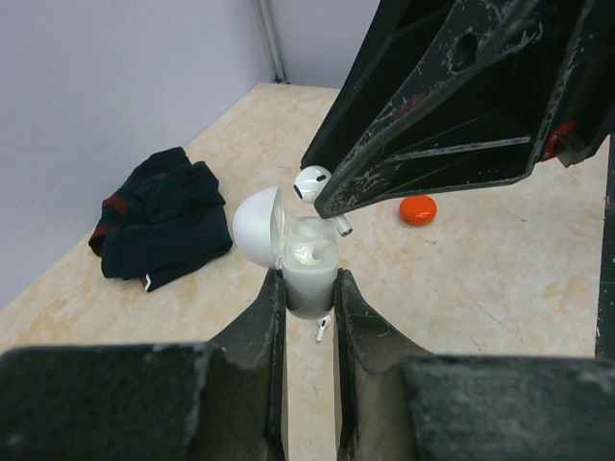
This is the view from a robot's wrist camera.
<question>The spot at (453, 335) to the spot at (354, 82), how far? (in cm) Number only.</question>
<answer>33.5</answer>
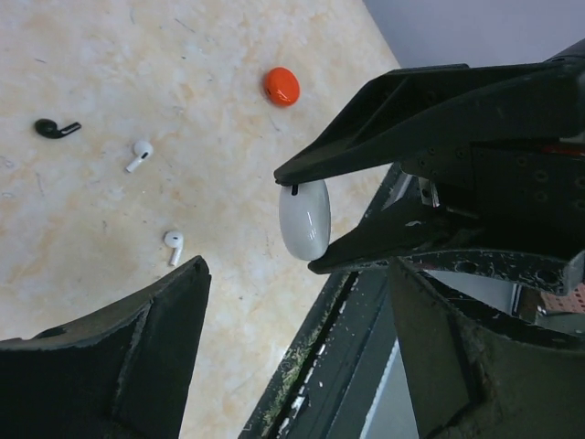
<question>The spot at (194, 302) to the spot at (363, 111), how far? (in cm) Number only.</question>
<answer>12.8</answer>
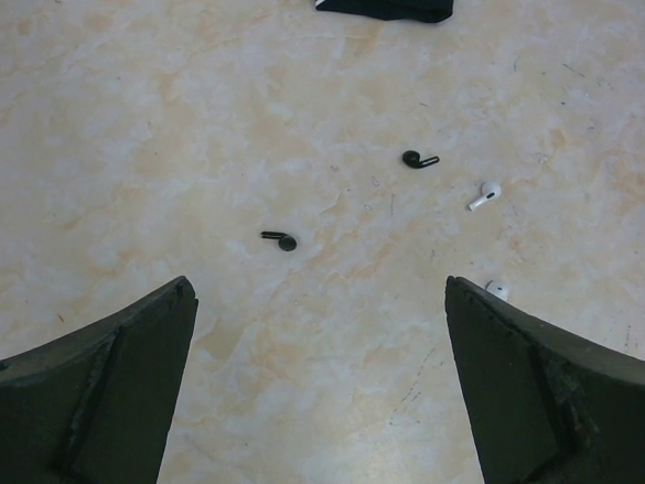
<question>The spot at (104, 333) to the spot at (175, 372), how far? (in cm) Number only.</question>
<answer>3.9</answer>
